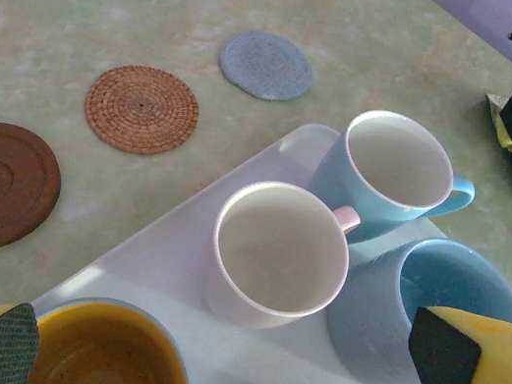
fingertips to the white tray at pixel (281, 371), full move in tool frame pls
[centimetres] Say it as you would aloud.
Four centimetres to the right / nineteen centimetres down / eleven centimetres forward.

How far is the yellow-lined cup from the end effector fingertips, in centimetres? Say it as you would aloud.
Twenty centimetres.

